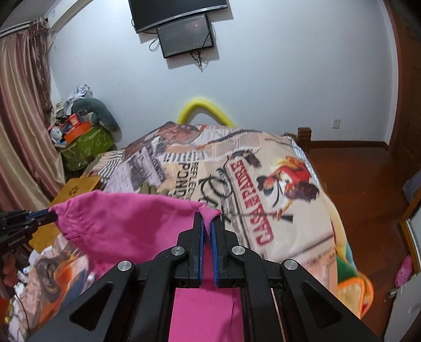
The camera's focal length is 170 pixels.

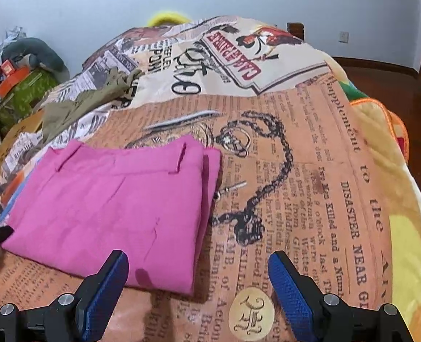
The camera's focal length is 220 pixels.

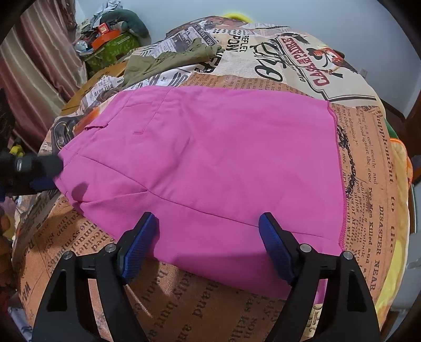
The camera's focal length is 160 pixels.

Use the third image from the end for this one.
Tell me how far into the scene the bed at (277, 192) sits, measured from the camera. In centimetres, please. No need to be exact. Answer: 36 centimetres
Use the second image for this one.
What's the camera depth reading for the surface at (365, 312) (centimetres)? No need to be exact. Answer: 6 centimetres
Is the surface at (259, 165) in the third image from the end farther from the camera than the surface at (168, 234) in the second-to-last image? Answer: Yes
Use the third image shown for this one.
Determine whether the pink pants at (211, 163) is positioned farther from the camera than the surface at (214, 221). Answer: Yes
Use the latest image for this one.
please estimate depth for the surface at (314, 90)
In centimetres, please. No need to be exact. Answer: 23 centimetres
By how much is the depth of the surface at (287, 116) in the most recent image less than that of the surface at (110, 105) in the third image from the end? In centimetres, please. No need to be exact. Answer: 121 centimetres
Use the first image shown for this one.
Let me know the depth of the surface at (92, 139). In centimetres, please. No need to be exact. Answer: 130 centimetres
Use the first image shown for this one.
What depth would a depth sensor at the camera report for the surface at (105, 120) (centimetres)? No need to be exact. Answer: 136 centimetres
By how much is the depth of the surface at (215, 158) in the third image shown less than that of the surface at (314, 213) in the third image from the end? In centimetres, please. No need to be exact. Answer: 14 centimetres
